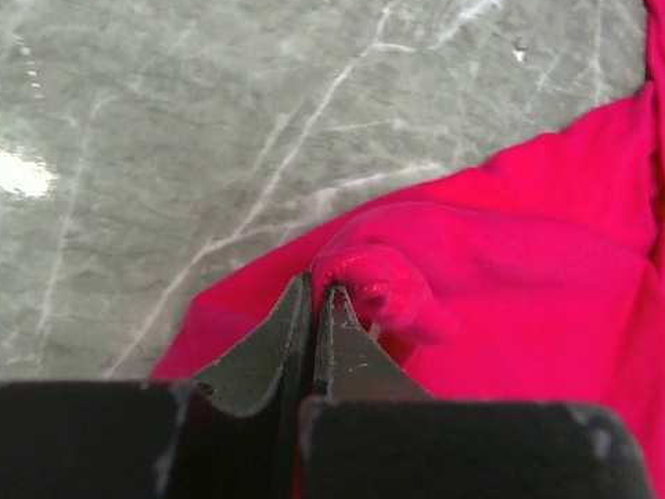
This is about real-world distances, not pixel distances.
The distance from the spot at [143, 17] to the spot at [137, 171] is 67 millimetres.
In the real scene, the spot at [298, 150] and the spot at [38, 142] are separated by 114 millimetres, point to point.
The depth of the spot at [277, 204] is 261 millimetres.
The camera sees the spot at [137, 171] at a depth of 228 millimetres.
